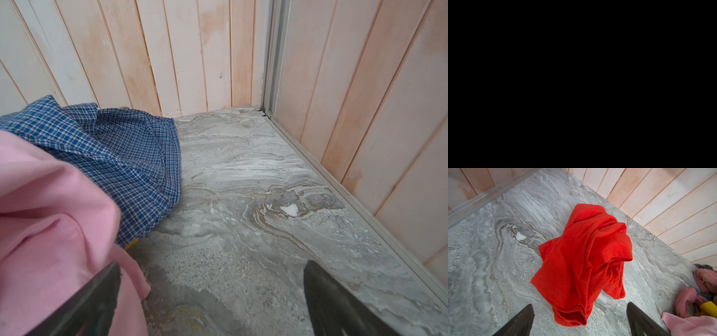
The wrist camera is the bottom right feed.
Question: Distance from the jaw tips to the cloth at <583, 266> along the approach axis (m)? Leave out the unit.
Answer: 0.089

